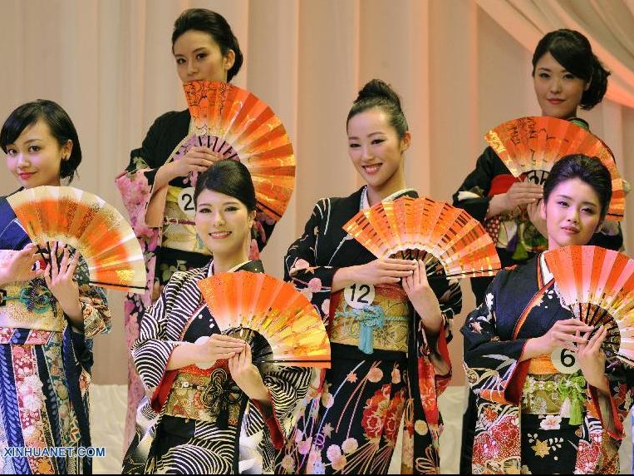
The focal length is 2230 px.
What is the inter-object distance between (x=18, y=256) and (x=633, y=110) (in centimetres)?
515

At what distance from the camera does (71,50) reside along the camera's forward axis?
457 inches

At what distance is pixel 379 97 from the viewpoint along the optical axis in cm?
816

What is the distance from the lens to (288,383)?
684 centimetres

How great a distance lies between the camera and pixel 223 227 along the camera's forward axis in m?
7.22

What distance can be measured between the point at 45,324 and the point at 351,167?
4.60 meters

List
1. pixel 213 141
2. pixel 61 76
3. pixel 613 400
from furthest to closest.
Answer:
1. pixel 61 76
2. pixel 213 141
3. pixel 613 400

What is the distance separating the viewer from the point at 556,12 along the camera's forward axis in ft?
37.3

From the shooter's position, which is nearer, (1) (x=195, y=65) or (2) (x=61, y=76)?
(1) (x=195, y=65)

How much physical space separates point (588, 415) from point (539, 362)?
0.22 m

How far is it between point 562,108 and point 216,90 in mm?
1451

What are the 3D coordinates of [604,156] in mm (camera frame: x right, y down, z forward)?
(1066, -303, 8277)

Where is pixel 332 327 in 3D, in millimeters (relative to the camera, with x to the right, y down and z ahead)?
(54, 306, 7637)

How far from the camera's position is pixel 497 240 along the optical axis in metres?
8.67

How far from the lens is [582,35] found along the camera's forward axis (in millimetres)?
9192

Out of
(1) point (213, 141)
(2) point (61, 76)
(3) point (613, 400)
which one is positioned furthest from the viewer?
(2) point (61, 76)

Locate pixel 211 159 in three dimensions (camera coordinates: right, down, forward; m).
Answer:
(-0.40, -0.30, 8.42)

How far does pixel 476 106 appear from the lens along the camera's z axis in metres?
12.2

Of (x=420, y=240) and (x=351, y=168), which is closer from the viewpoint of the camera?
(x=420, y=240)

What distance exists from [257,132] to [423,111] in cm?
350

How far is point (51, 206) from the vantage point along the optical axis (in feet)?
24.2

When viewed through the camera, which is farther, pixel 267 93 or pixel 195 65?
pixel 267 93

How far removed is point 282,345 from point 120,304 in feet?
16.3
